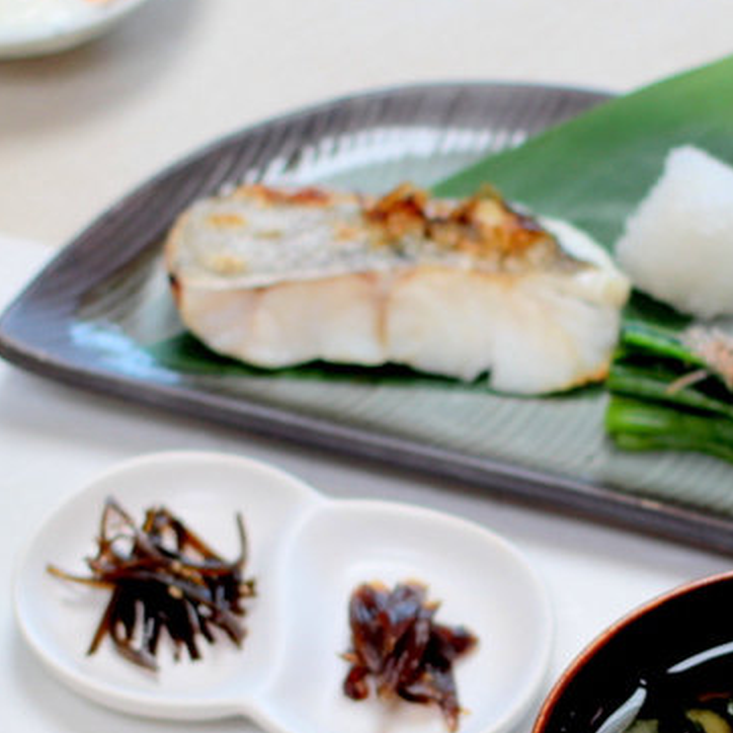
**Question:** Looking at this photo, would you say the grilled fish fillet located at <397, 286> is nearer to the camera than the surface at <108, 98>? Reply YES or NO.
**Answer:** YES

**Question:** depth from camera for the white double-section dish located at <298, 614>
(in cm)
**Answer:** about 58.7cm

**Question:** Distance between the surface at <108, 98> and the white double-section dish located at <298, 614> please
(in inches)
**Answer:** about 9.0in

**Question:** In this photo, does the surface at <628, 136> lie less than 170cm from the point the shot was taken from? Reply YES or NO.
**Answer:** YES

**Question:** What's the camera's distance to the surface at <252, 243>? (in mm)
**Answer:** about 653mm

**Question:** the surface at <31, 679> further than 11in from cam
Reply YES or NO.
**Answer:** YES

